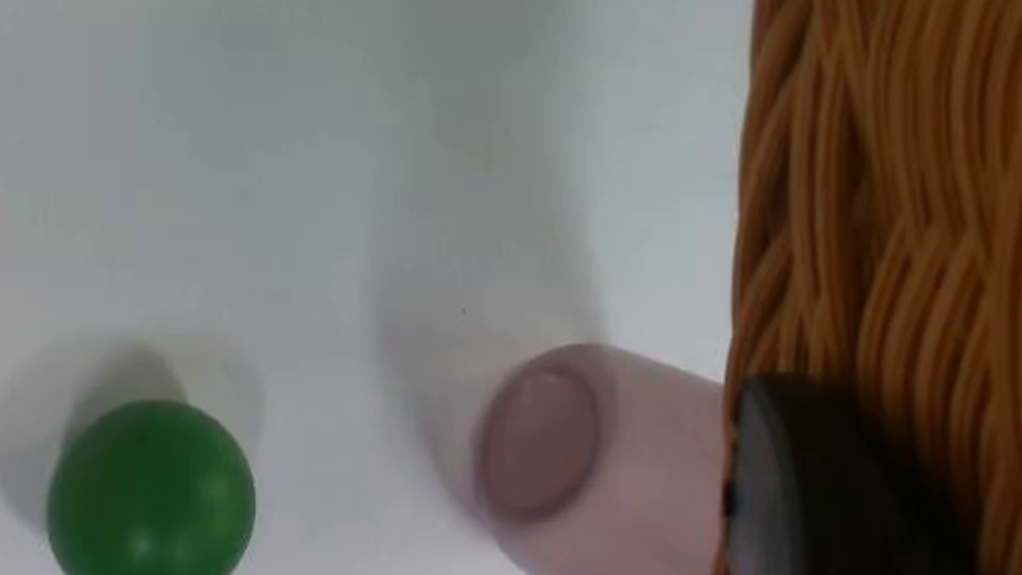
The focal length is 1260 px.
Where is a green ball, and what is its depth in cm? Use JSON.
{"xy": [153, 493], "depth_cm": 25.7}
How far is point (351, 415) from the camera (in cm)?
32.5
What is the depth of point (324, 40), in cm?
31.1
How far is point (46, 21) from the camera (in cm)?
27.6
